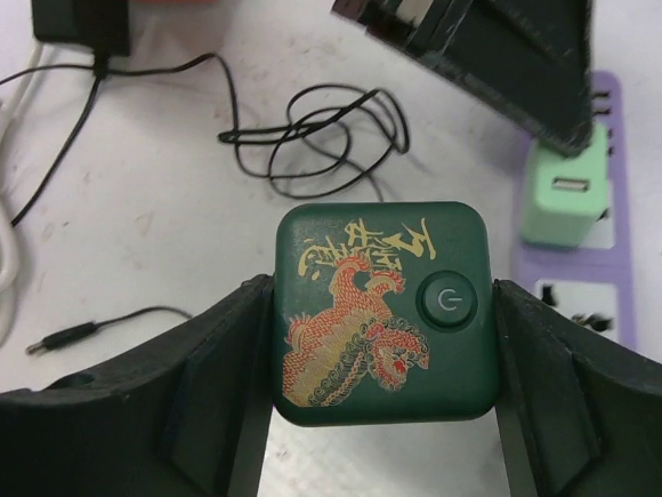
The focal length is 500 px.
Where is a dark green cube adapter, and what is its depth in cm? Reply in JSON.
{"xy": [385, 345], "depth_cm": 11.8}
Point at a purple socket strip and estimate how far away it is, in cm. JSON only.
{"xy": [580, 277], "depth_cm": 21.0}
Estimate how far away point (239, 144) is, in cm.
28.8
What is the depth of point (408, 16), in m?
0.122
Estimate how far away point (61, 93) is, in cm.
32.3
